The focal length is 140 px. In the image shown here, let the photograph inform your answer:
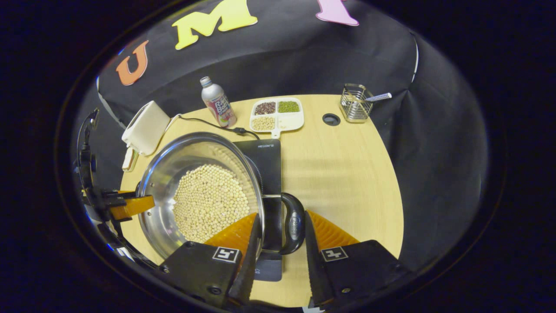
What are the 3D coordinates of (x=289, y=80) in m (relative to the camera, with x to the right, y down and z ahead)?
(0.041, -0.364, 0.483)

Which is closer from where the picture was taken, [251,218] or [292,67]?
[251,218]

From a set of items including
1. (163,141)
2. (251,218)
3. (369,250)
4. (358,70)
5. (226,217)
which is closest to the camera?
(369,250)

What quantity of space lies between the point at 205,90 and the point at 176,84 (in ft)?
1.081

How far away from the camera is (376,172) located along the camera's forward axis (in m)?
0.283

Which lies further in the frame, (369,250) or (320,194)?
(320,194)

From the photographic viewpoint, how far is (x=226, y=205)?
7.97 inches

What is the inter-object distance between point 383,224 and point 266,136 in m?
0.393

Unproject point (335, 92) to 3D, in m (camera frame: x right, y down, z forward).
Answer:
(0.255, -0.347, 0.529)

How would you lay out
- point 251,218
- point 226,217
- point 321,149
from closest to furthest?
1. point 251,218
2. point 226,217
3. point 321,149

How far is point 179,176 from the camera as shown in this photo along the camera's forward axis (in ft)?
0.751

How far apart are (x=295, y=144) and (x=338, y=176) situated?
0.140 m

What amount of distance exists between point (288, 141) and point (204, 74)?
466mm

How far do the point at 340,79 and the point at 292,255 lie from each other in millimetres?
688

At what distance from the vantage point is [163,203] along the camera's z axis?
201 mm

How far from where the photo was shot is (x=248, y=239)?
0.090 m

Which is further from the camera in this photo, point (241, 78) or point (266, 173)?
point (241, 78)

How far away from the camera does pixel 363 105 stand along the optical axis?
0.301 m

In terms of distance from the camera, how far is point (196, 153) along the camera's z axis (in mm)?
219

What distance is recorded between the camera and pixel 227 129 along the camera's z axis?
422 millimetres

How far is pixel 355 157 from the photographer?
0.312 meters

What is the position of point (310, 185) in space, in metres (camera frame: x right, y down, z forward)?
(0.069, 0.061, 0.294)

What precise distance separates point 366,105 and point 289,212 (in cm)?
35.5
